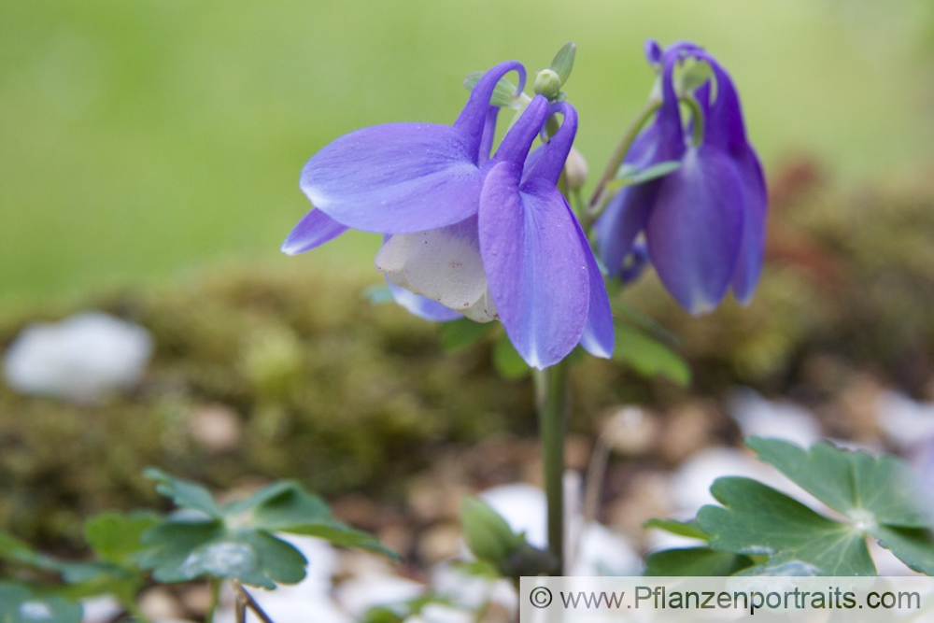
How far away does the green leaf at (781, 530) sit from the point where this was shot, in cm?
The camera is 18.1 centimeters from the green leaf at (781, 530).

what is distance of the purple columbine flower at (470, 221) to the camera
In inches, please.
Depth: 6.4 inches.

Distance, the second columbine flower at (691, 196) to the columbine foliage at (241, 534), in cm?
I get 8.2 centimeters.

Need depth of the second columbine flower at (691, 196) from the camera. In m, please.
The second columbine flower at (691, 196) sits about 0.192 meters away.

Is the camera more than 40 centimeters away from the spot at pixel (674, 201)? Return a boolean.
false

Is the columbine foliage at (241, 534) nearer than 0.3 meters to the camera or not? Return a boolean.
true

